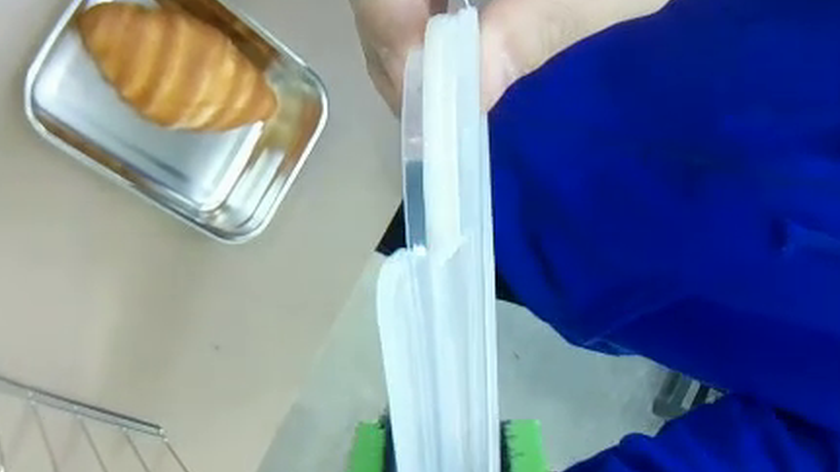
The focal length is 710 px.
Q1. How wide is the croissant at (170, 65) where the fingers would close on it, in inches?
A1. 2.7 inches

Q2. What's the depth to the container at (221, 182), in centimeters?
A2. 49.1 centimeters

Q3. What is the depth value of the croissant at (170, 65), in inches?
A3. 15.8 inches

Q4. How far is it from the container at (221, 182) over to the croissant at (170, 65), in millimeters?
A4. 110 millimeters

